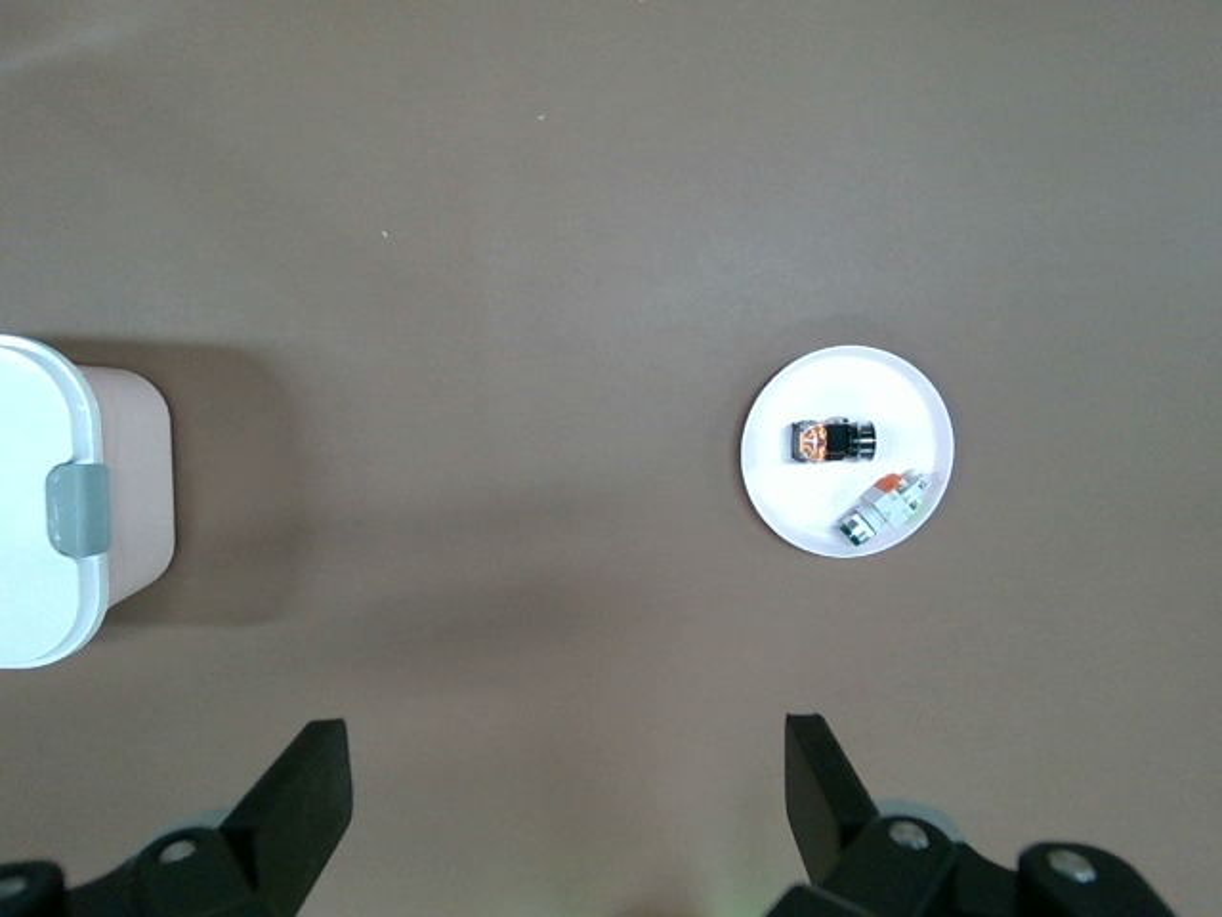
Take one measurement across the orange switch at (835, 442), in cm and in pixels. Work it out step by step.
True span: about 7.2 cm
Opposite edges: (791, 442), (875, 442)
Span in the image = 875 - 791 = 84 px
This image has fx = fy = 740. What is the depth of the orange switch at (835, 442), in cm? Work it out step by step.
Distance from the camera = focal length * true span / span in the image = 740 * 7.2 / 84 = 63.4 cm
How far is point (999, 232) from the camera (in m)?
0.634
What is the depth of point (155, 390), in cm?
63.8
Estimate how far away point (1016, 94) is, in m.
0.621
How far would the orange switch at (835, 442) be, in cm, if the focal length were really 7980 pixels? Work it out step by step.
Distance from the camera = focal length * true span / span in the image = 7980 * 7.2 / 84 = 684.0 cm
